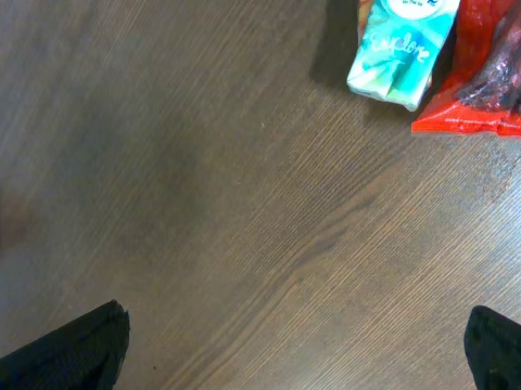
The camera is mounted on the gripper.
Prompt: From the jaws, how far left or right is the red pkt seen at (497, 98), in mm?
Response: 127 mm to the right, approximately.

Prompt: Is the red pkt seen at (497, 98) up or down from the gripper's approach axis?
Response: It's up.

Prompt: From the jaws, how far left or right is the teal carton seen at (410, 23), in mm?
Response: 75 mm to the right, approximately.

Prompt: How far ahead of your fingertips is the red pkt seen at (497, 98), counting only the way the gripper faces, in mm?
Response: That'd be 156 mm.

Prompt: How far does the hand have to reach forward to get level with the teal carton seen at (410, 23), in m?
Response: Roughly 0.187 m.

